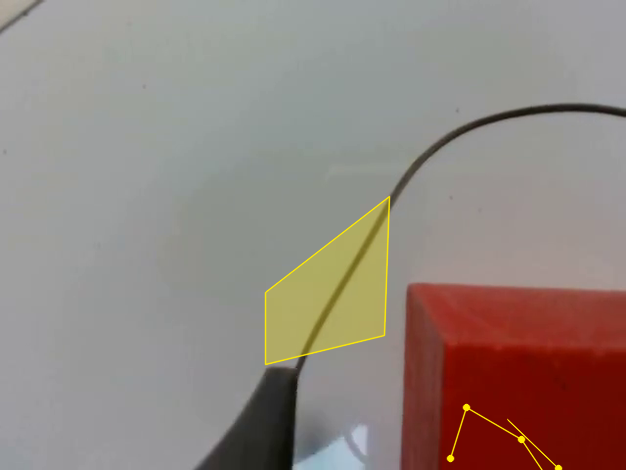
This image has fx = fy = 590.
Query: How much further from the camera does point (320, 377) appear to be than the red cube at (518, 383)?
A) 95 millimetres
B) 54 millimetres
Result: B
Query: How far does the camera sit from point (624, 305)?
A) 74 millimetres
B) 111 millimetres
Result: B
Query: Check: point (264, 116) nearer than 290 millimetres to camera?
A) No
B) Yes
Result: B
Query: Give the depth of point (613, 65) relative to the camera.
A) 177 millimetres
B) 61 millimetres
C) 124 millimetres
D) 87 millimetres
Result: C
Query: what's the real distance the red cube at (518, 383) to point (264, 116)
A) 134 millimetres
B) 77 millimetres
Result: B
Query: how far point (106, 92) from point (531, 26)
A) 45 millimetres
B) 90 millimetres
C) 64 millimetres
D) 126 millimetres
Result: B
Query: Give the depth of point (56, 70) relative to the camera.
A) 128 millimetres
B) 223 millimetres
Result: A
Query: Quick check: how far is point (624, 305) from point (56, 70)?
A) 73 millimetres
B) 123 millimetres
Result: B
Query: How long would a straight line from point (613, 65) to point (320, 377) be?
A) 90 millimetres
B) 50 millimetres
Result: A
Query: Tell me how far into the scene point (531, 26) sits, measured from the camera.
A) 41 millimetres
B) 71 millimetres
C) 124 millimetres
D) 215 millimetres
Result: C
